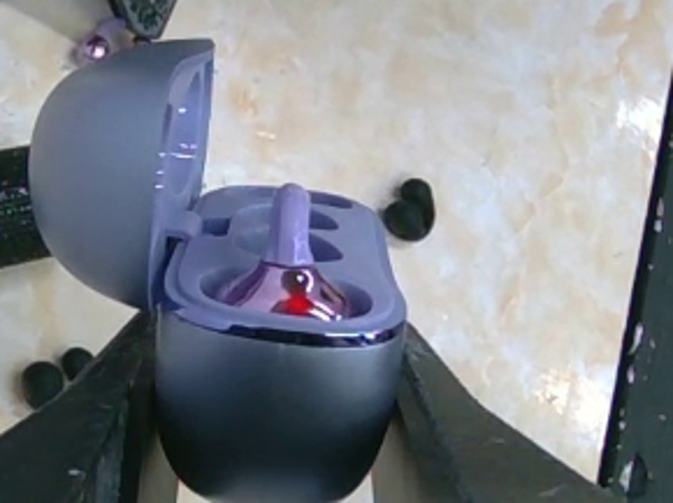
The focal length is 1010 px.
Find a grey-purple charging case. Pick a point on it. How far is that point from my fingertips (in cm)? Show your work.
Where the fingertips would meet: at (271, 346), depth ≈ 14.9 cm
Grey-purple charging case: at (272, 383), depth ≈ 10.1 cm
Ahead = object depth - fingertip depth = 10.1 - 14.9 = -4.8 cm
Right of the fingertips ≈ 0.0 cm
Down from the fingertips ≈ -0.2 cm
Distance = √(ahead² + right² + down²) = √((-4.8)² + 0.0² + (-0.2)²) = 4.8 cm
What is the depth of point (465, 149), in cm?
44.7
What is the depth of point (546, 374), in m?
0.438
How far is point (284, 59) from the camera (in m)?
0.419
